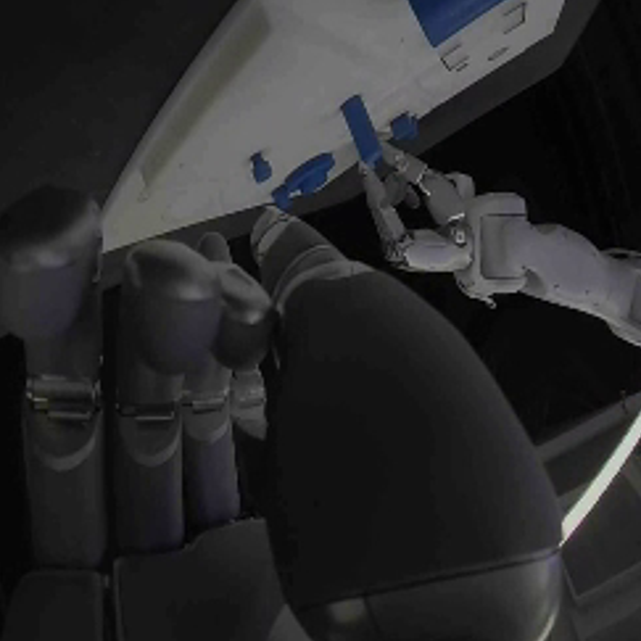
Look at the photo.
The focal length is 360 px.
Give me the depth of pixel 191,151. Roughly 16.4 centimeters
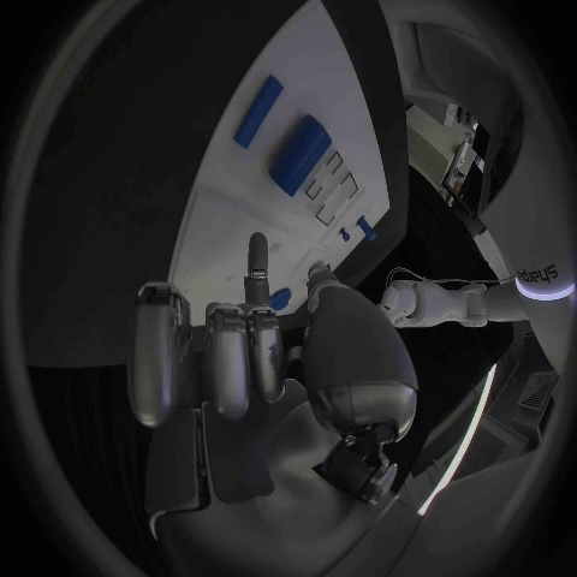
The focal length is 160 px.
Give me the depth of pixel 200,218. Roughly 13.5 centimeters
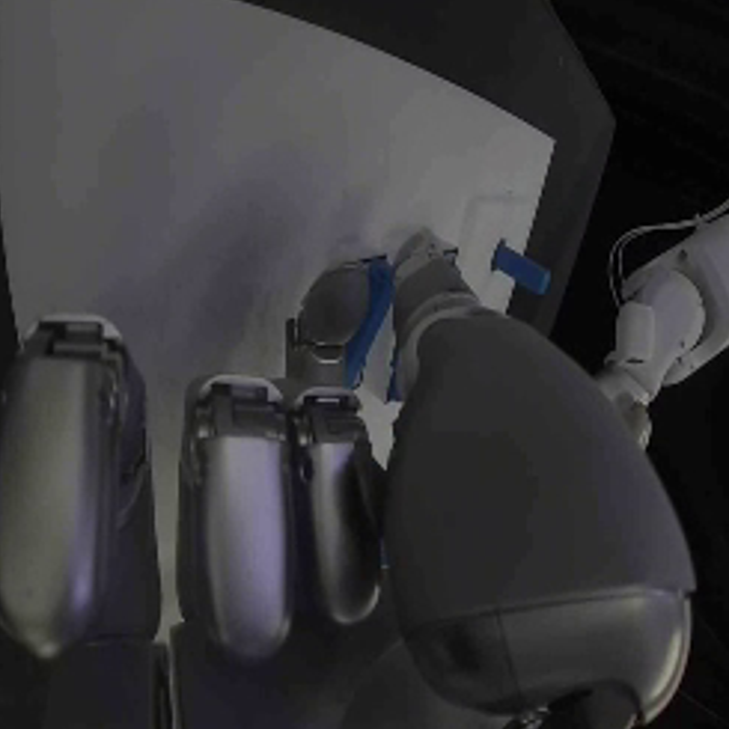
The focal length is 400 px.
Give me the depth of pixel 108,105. Roughly 8.0 centimeters
